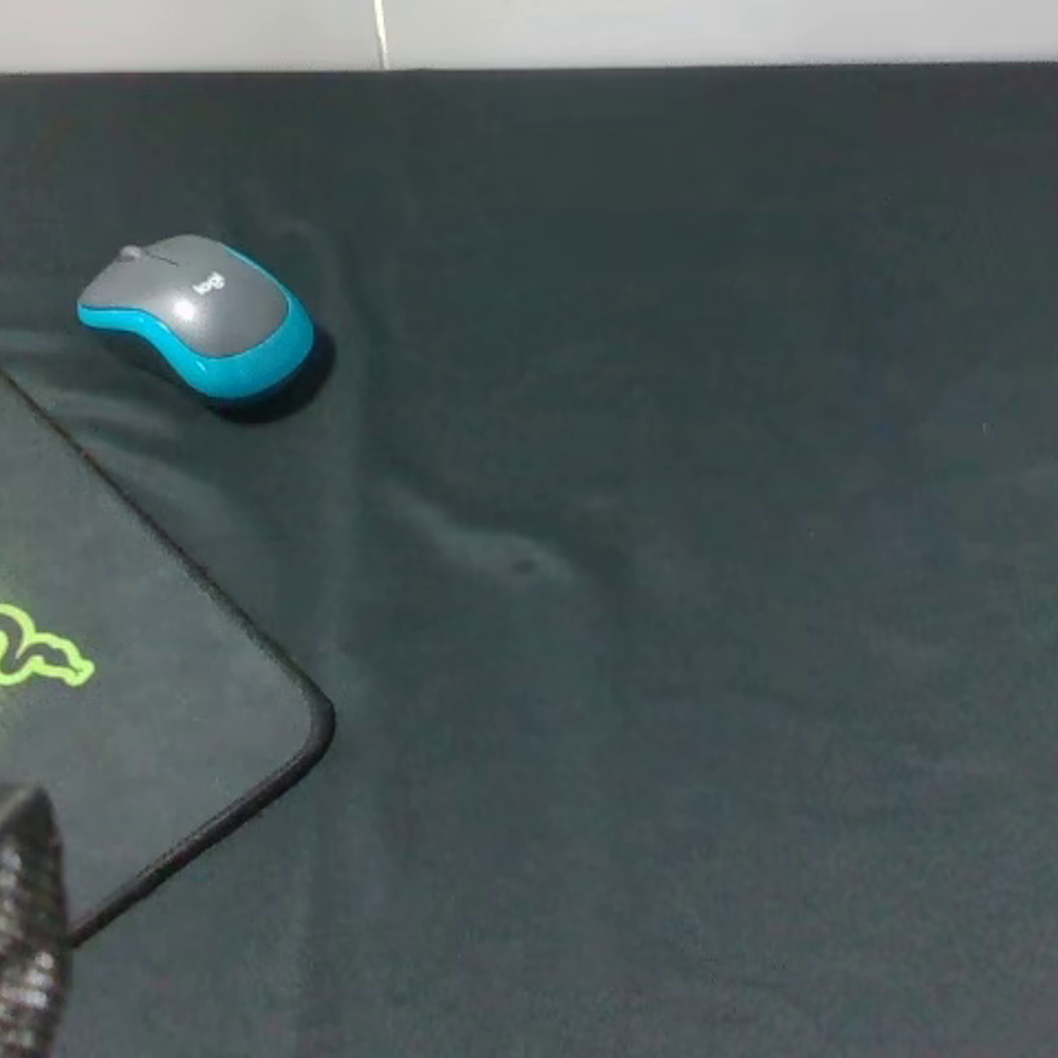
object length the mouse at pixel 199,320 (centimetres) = 8.0
